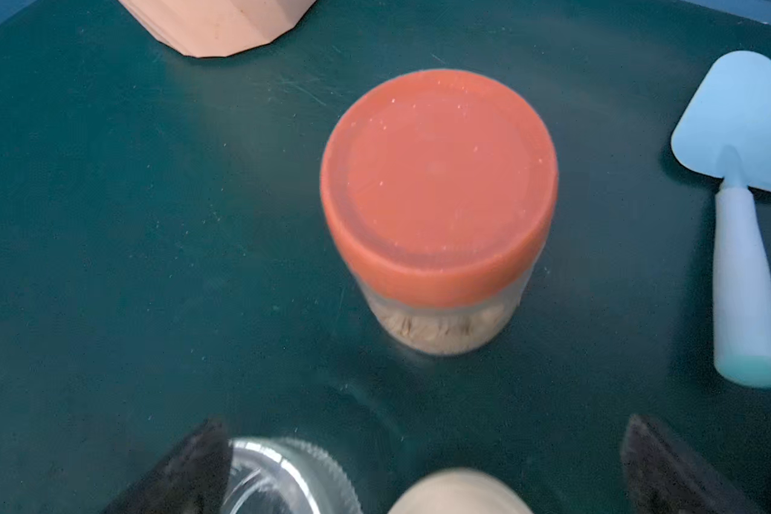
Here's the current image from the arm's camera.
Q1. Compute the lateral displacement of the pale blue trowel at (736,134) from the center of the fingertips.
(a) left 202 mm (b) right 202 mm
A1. (b) right 202 mm

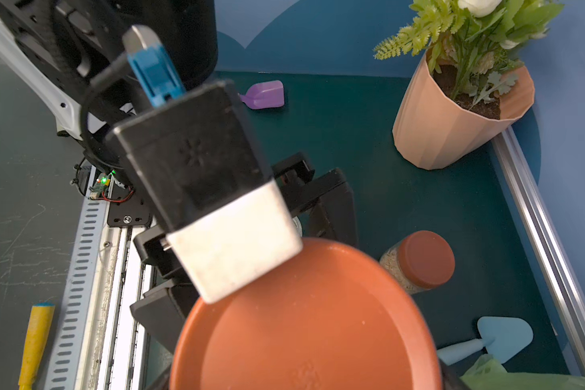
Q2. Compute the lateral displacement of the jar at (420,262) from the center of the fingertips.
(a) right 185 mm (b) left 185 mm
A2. (a) right 185 mm

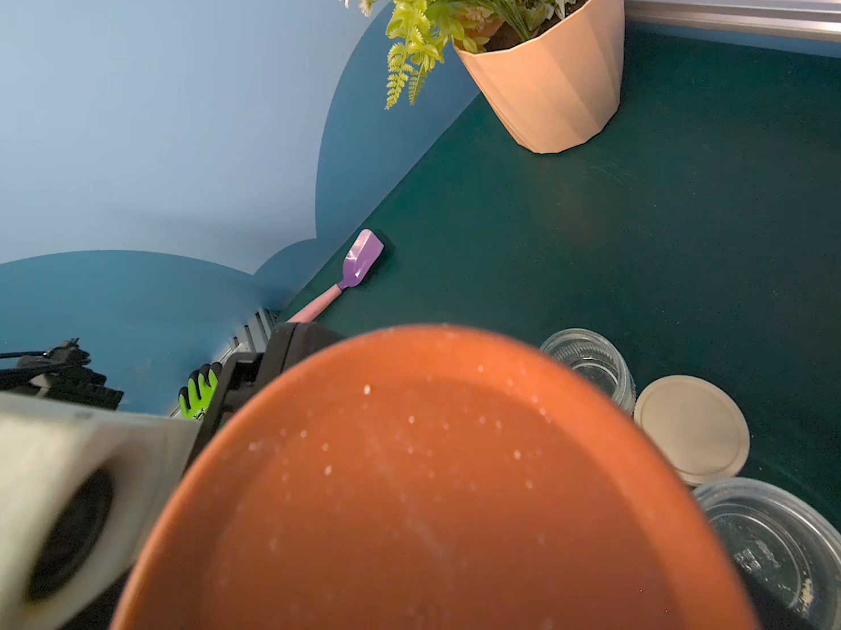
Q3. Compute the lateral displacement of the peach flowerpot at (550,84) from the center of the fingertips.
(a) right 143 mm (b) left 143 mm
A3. (a) right 143 mm

